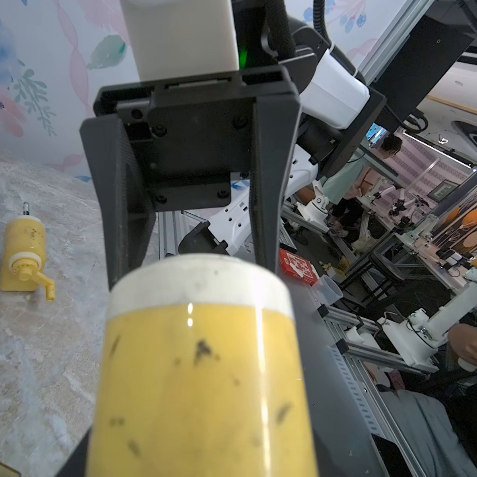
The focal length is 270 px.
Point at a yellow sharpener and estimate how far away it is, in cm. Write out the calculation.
Pixel: (25, 254)
Edges: (27, 291), (35, 217)
Apparent span = √((35 − 27)² + (291 − 217)²) = 74 px
Actual span ≈ 9.5 cm
Distance = focal length × actual span ÷ apparent span = 270 × 9.5 ÷ 74 = 34.7 cm
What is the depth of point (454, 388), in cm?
104.9
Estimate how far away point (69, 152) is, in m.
0.622
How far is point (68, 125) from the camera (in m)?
0.589
